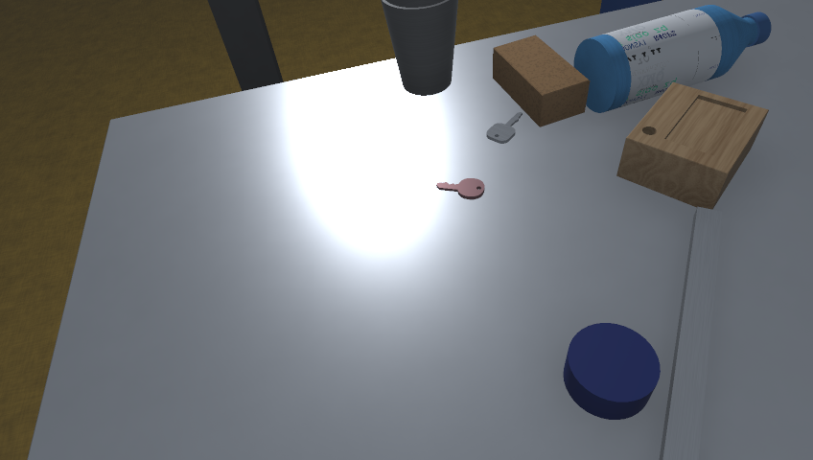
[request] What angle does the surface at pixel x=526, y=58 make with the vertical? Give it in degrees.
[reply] 90
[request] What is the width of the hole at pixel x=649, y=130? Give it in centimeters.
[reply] 1.1
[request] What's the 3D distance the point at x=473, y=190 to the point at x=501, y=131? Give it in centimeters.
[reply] 8.3
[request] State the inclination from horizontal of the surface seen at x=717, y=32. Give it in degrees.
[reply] 40
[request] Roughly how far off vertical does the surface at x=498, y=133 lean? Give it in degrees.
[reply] 88
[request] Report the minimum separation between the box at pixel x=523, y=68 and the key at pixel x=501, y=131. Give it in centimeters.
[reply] 0.4
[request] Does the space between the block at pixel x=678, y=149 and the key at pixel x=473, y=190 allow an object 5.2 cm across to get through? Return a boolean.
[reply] True
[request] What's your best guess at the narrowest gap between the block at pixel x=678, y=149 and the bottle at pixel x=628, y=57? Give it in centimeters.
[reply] 1.2
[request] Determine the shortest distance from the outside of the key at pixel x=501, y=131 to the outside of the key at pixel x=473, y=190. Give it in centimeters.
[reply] 5.6
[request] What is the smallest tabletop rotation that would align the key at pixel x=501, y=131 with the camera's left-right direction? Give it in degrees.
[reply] 50
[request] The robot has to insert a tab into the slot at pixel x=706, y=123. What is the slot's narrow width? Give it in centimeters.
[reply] 3.8
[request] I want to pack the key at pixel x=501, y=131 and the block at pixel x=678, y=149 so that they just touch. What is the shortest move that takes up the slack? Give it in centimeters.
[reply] 10.1
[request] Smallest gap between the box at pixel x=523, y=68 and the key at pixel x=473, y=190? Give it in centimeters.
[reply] 9.3
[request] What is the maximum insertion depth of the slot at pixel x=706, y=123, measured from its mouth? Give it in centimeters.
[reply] 0.4
